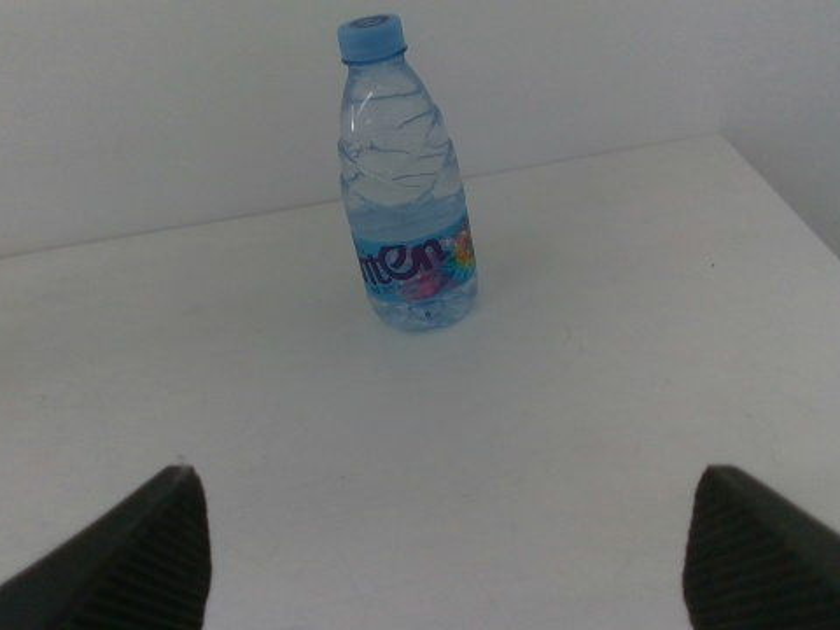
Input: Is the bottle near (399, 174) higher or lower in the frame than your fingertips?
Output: higher
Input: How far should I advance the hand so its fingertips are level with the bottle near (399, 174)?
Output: 0.306 meters
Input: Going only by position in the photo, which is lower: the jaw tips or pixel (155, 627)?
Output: pixel (155, 627)
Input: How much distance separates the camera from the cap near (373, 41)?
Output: 0.378 meters
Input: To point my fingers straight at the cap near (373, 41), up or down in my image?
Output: up
